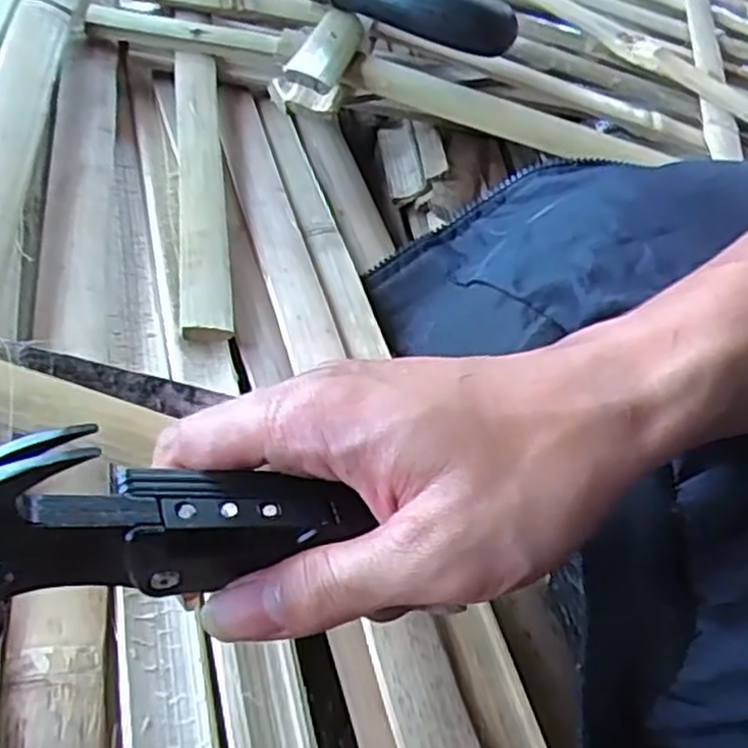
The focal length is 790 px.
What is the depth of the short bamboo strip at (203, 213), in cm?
40.9
